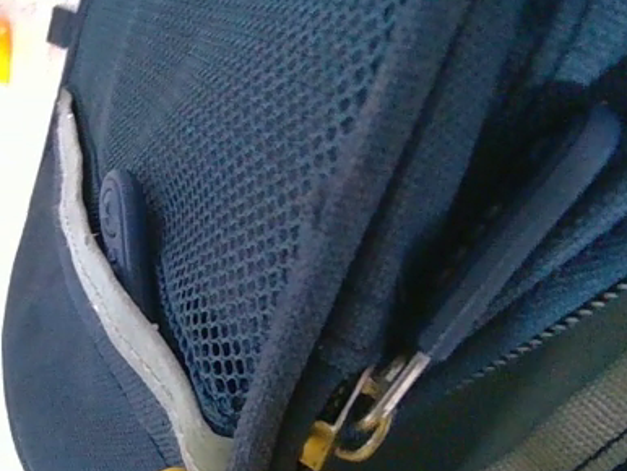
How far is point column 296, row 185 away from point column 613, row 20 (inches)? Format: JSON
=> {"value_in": 1.6}
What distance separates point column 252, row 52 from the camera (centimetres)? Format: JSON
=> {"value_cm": 9.5}
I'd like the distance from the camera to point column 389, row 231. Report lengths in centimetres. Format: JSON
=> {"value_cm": 7.0}
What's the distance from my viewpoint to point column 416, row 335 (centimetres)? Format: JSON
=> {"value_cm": 7.7}
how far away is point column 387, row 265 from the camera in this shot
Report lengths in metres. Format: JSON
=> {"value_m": 0.071}
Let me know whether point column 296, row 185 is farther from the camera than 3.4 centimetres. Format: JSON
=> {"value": true}
